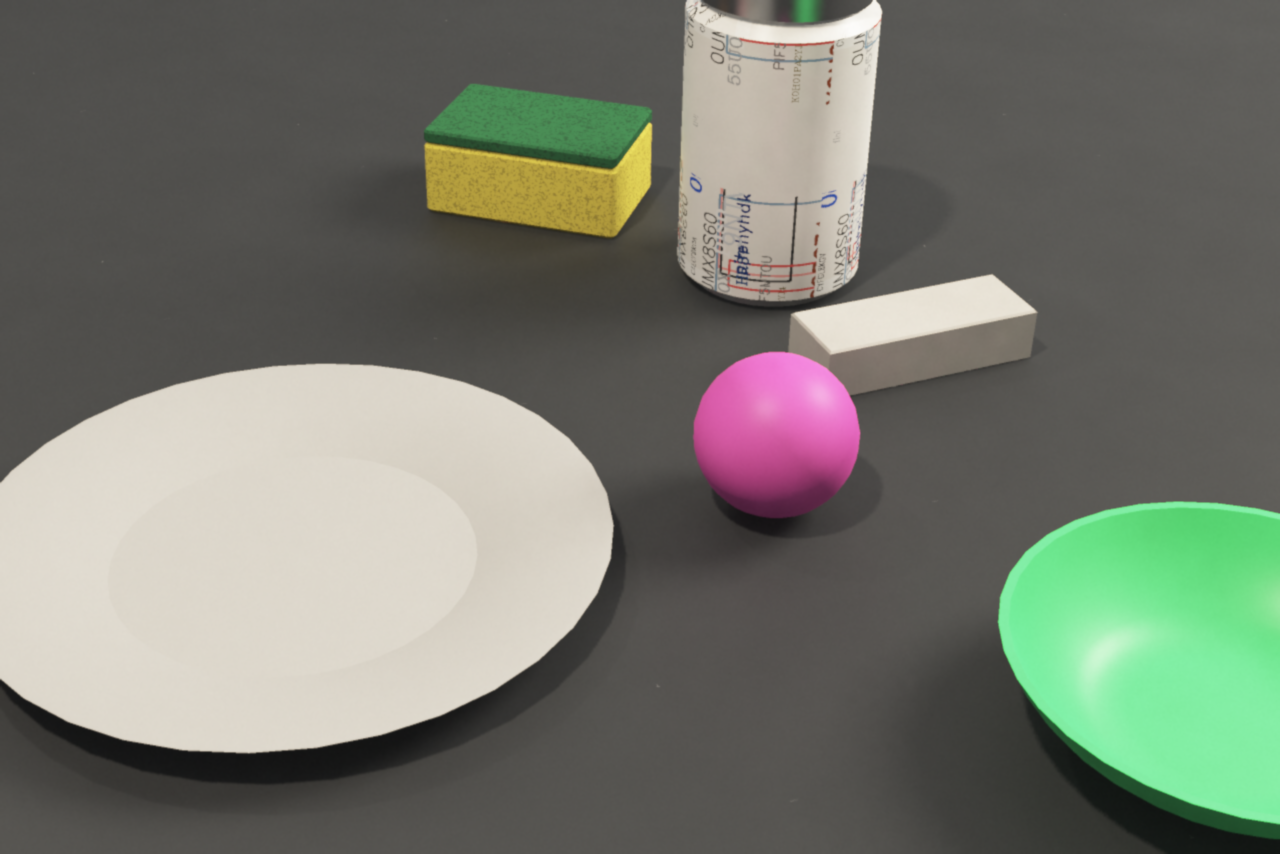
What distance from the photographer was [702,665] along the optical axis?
0.564 m

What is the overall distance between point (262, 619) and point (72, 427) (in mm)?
146

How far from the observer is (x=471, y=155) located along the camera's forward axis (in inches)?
31.55

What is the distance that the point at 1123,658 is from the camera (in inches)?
22.20

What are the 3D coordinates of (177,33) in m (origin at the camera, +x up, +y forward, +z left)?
(0.218, 1.005, 0.256)

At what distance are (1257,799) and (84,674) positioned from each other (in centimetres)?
34.1

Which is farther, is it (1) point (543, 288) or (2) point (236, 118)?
(2) point (236, 118)

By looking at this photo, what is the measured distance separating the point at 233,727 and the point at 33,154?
44.9cm

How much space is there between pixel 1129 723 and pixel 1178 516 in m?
0.079

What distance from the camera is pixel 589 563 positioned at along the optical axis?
1.908 feet

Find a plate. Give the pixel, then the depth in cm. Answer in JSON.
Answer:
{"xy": [293, 557], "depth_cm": 59.9}

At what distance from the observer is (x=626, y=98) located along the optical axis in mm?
939

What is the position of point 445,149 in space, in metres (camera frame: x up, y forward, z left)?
(0.123, 0.804, 0.086)

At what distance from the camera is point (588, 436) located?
2.202 ft

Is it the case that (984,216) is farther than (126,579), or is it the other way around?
(984,216)

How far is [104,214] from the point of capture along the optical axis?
2.679 feet

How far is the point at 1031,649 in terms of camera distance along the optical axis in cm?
54.1

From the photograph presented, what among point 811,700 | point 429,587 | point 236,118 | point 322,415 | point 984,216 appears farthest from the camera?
point 236,118

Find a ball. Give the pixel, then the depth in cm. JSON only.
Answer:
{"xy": [776, 435], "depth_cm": 59.3}
